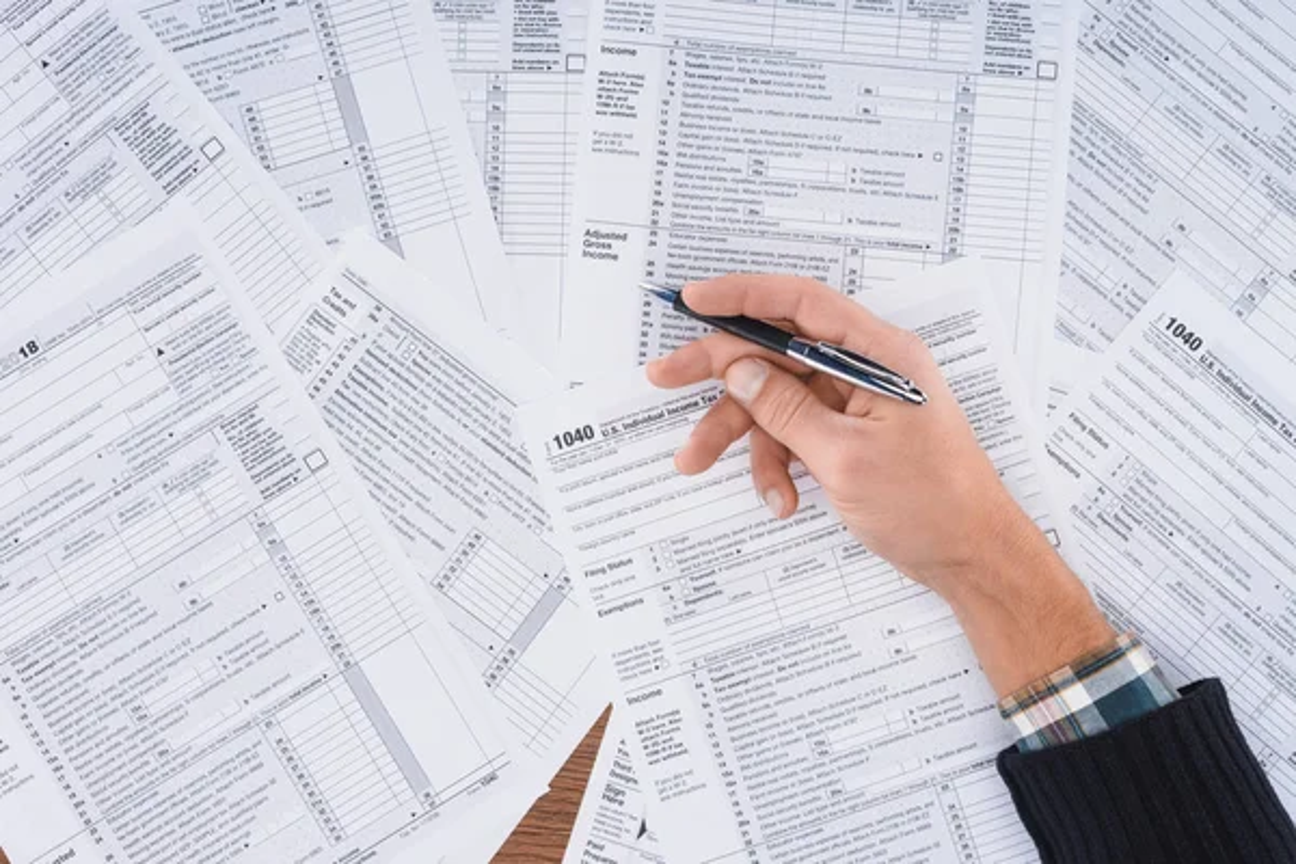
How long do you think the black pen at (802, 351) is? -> Taking its longest dimension, the black pen at (802, 351) measures about 5.1 inches.
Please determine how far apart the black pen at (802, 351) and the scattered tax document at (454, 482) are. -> Between the black pen at (802, 351) and the scattered tax document at (454, 482), the distance is 7.0 inches.
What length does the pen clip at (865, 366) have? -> Measured along its longest side, the pen clip at (865, 366) is about 1.8 inches.
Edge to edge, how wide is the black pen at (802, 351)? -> To grasp the black pen at (802, 351), the gripper must open about 0.4 inches.
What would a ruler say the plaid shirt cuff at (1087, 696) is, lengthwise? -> A ruler laid along the plaid shirt cuff at (1087, 696) would read about 2.6 inches.
